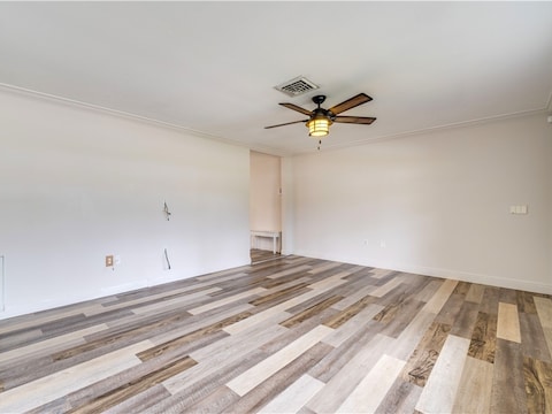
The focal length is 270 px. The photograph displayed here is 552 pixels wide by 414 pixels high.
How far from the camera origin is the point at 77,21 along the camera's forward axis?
5.82 feet

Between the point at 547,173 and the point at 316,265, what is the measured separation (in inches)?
141

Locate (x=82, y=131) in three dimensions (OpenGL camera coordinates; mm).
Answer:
(-2479, 962, -3247)

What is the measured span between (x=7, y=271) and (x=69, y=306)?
75 centimetres

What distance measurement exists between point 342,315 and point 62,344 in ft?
8.91

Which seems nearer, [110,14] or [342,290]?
[110,14]

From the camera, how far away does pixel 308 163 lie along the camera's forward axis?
6.46m

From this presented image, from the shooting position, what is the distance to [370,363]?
219 cm

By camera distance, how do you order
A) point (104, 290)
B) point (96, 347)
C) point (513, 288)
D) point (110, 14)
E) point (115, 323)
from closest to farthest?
point (110, 14)
point (96, 347)
point (115, 323)
point (104, 290)
point (513, 288)

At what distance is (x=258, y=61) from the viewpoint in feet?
7.87

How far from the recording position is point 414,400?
1818mm

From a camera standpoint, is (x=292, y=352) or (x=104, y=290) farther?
(x=104, y=290)

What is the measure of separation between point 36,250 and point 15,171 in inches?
35.6

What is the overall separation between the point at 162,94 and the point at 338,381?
3.20 meters

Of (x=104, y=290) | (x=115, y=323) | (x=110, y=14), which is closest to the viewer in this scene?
(x=110, y=14)

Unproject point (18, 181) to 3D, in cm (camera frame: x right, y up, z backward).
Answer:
(-288, 29, -277)

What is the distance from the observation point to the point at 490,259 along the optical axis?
4.47 metres

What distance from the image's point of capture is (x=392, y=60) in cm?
250

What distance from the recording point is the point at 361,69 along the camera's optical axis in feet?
8.63

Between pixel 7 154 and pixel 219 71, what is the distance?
2.49 metres

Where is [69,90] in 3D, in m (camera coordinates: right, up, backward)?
(-2.26, 1.28, -2.77)

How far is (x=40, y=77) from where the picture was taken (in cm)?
247

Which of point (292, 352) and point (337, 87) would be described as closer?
point (292, 352)
